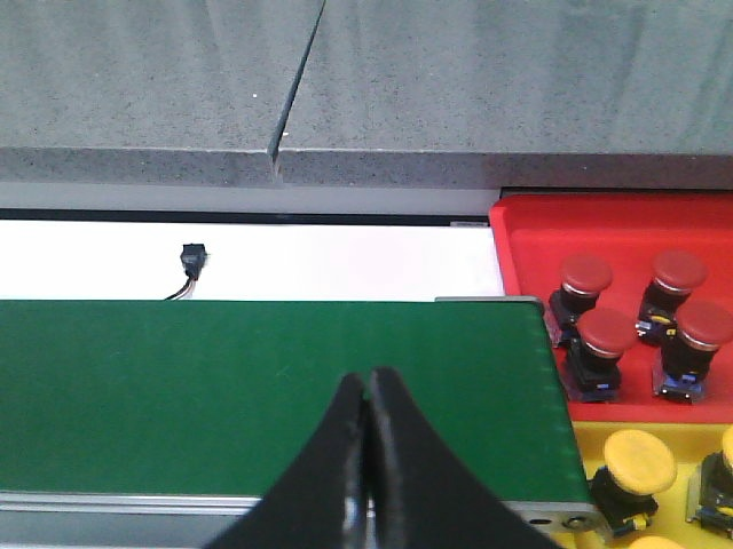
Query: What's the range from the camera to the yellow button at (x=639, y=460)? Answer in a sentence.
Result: Its depth is about 31.2 cm.
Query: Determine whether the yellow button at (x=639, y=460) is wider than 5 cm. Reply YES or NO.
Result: NO
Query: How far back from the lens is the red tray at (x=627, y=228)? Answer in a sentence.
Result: I'd estimate 56.2 cm.
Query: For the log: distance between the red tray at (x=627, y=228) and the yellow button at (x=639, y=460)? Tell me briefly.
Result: Roughly 30.8 cm.
